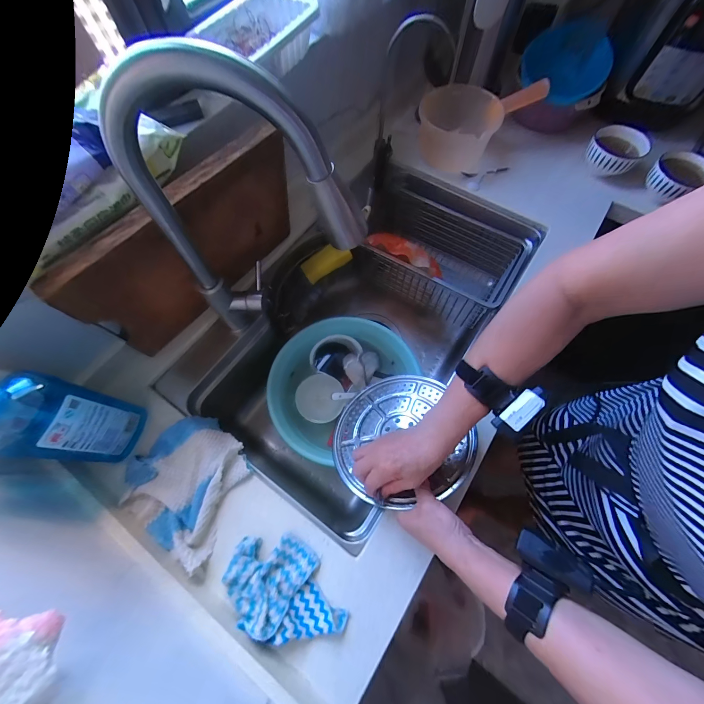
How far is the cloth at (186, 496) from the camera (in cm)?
45.8
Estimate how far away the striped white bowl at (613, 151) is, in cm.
68.7
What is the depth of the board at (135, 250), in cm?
45.8
